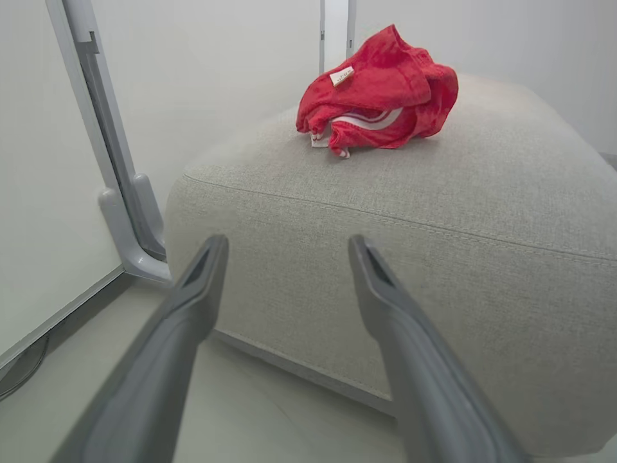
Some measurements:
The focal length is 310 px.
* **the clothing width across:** 14.2 centimetres
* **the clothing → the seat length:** 14.7 centimetres
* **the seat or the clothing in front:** The seat
